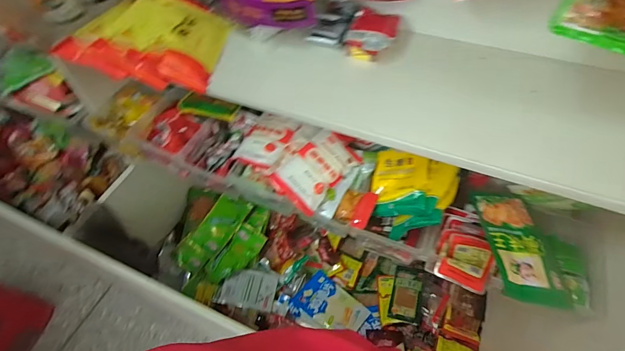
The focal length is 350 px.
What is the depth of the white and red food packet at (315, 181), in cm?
75.1
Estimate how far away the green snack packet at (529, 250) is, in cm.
63.0
